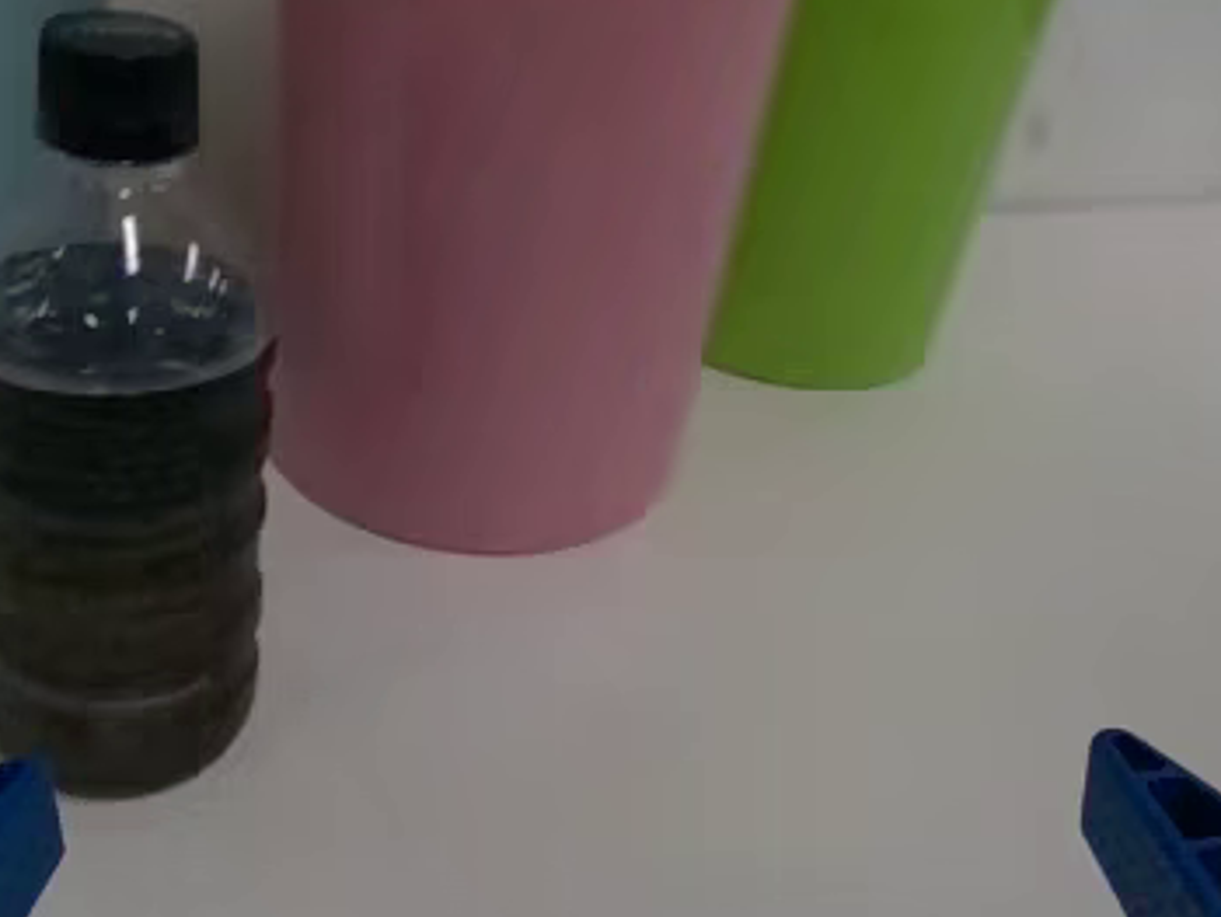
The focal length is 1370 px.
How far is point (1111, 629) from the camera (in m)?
0.444
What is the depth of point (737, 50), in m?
0.371
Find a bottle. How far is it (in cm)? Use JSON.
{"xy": [120, 413], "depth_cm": 27.6}
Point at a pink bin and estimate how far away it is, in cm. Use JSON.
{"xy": [528, 127], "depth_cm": 35.9}
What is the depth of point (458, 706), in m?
0.376
